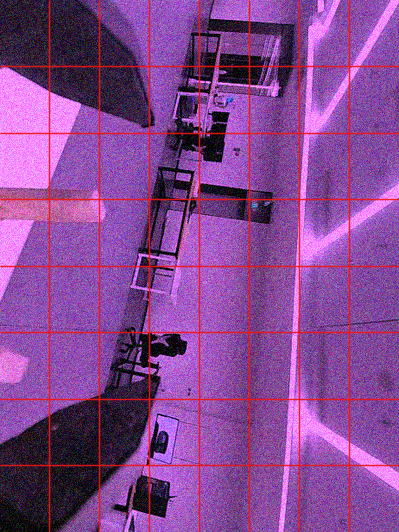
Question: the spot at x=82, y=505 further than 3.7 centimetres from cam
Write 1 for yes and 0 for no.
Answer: 1

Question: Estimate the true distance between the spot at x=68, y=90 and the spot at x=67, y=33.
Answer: around 2.4 centimetres

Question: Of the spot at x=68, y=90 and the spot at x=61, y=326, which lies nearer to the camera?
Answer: the spot at x=68, y=90

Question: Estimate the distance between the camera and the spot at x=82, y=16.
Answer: around 4.7 centimetres

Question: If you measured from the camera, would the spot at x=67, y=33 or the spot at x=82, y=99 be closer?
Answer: the spot at x=67, y=33

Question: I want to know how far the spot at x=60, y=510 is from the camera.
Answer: around 4.9 centimetres

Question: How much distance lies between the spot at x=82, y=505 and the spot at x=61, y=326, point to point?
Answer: around 190.4 centimetres

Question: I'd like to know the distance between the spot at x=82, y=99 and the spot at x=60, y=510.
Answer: around 10.3 centimetres

